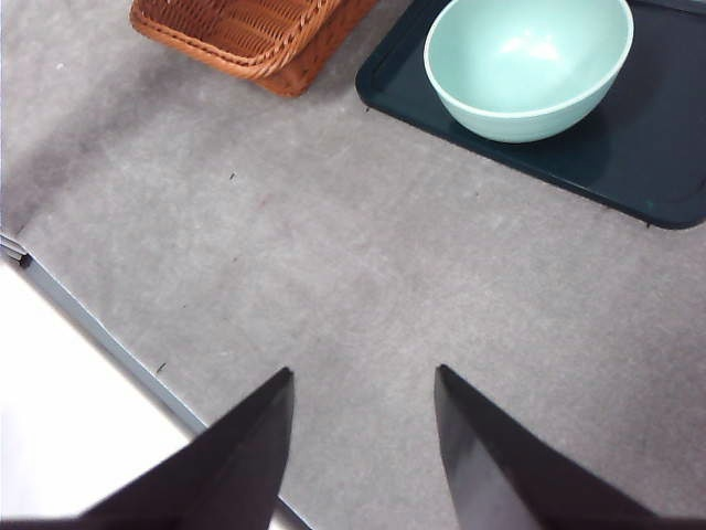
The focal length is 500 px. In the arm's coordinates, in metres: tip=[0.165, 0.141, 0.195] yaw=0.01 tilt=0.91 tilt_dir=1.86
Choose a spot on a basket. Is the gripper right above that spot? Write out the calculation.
Basket: pixel (292, 49)
Where the gripper would land: (468, 465)
Offset right in the image: about -0.087 m
Offset up in the image: about 0.271 m
Image right, in the arm's axes = (cos(yaw), sin(yaw)) = (cos(0.01), sin(0.01)) = (1.000, 0.010)
Image up, in the arm's axes = (-sin(yaw), cos(yaw)) = (-0.010, 1.000)
Move = offset right * image right + offset up * image up = -0.087 * (1.000, 0.010) + 0.271 * (-0.010, 1.000) = (-0.090, 0.270) m
Target = tip + move = (0.165, 0.141) + (-0.090, 0.270) = (0.075, 0.411) m
Distance to move = sqrt((-0.090)^2 + 0.270^2) = 0.285 m
Lined up (within 0.02 m)? 0.285 >= 0.02, so no
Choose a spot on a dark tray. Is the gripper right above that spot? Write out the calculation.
Dark tray: pixel (633, 157)
Where the gripper would land: (468, 465)
Offset right in the image: about 0.120 m
Offset up in the image: about 0.175 m
Image right, in the arm's axes = (cos(yaw), sin(yaw)) = (cos(0.01), sin(0.01)) = (1.000, 0.010)
Image up, in the arm's axes = (-sin(yaw), cos(yaw)) = (-0.010, 1.000)
Move = offset right * image right + offset up * image up = 0.120 * (1.000, 0.010) + 0.175 * (-0.010, 1.000) = (0.118, 0.176) m
Target = tip + move = (0.165, 0.141) + (0.118, 0.176) = (0.283, 0.317) m
Distance to move = sqrt(0.118^2 + 0.176^2) = 0.212 m
Lined up (within 0.02 m)? 0.212 >= 0.02, so no
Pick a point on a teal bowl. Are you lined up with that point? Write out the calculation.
Teal bowl: pixel (519, 69)
Where the gripper would land: (468, 465)
Offset right in the image: about 0.064 m
Offset up in the image: about 0.264 m
Image right, in the arm's axes = (cos(yaw), sin(yaw)) = (cos(0.01), sin(0.01)) = (1.000, 0.010)
Image up, in the arm's axes = (-sin(yaw), cos(yaw)) = (-0.010, 1.000)
Move = offset right * image right + offset up * image up = 0.064 * (1.000, 0.010) + 0.264 * (-0.010, 1.000) = (0.061, 0.265) m
Target = tip + move = (0.165, 0.141) + (0.061, 0.265) = (0.226, 0.406) m
Distance to move = sqrt(0.061^2 + 0.265^2) = 0.272 m
Lined up (within 0.02 m)? 0.272 >= 0.02, so no
